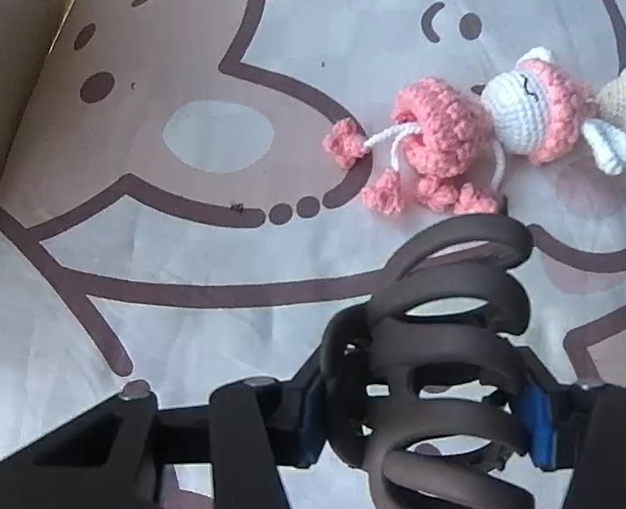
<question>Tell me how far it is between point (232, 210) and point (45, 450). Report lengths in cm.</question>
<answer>21.5 centimetres</answer>
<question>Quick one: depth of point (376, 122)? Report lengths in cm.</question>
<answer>30.3 centimetres</answer>
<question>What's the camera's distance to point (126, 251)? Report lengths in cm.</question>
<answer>28.7 centimetres</answer>
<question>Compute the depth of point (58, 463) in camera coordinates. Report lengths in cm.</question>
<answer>8.2 centimetres</answer>
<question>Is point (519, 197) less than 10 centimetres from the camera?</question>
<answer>no</answer>
